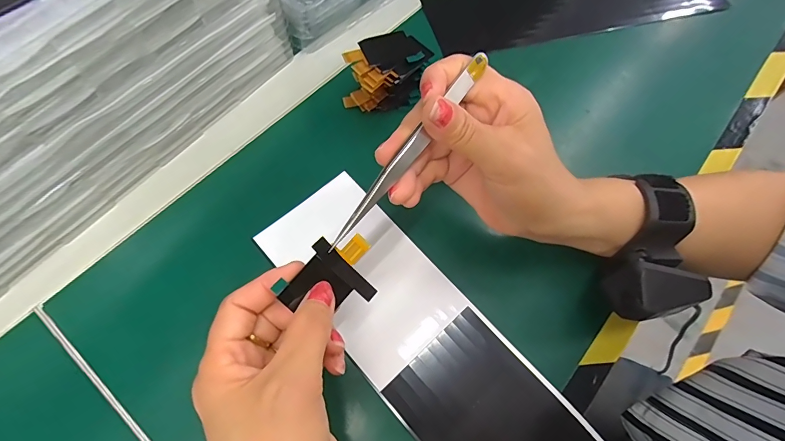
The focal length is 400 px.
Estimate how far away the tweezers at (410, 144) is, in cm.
21.0
